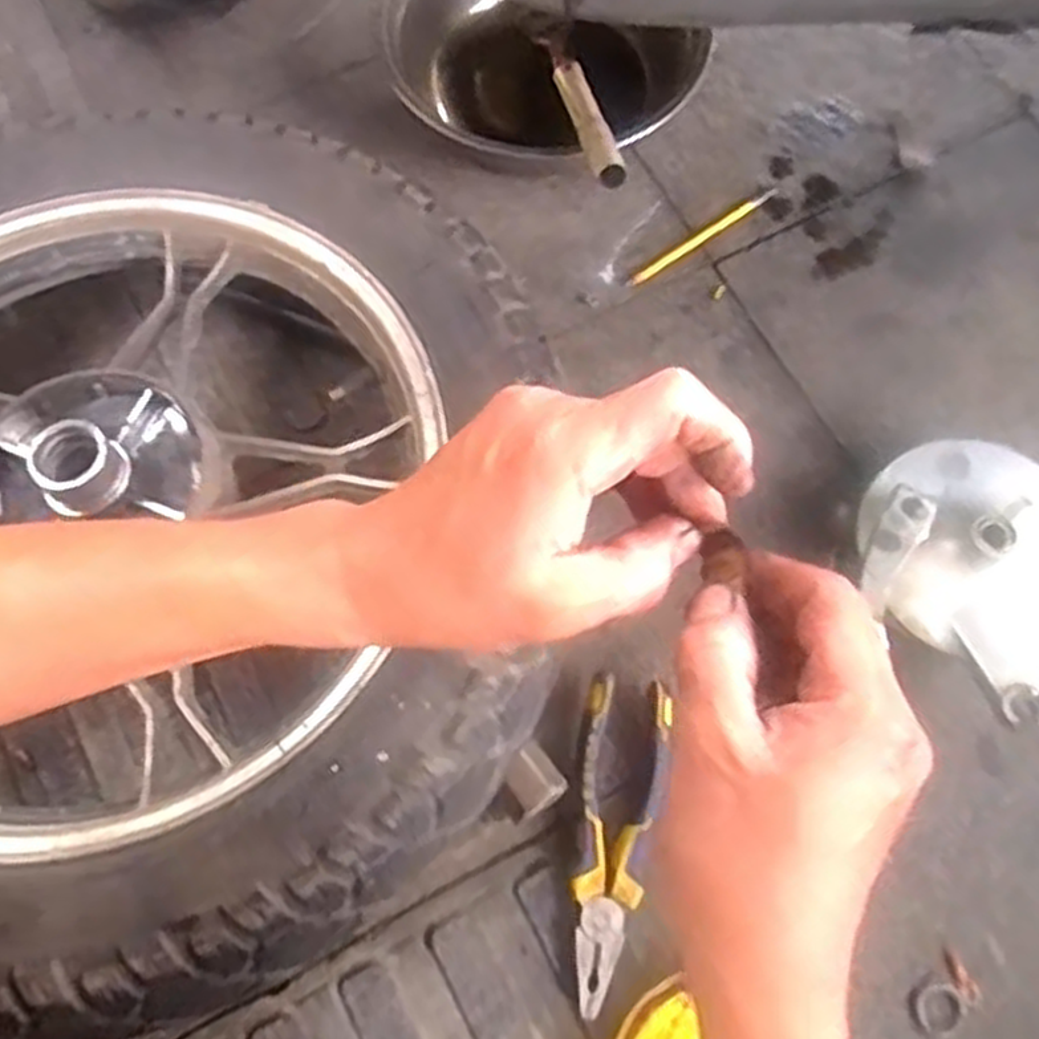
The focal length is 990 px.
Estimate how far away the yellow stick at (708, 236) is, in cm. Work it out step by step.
Opposite edges: (629, 285), (777, 188)
Physical span parallel to the image plane ≈ 13.8 cm
Apparent span = √((777 - 629)² + (285 - 188)²) = 177 px
Distance from the camera = focal length × physical span / apparent span = 990 × 13.8 / 177 = 77.2 cm
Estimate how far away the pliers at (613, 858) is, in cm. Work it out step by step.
Opposite edges: (615, 683), (576, 993)
Physical span parallel to the image plane ≈ 19.2 cm
Apparent span = √((615 - 576)² + (993 - 683)²) = 312 px
Distance from the camera = focal length × physical span / apparent span = 990 × 19.2 / 312 = 60.9 cm
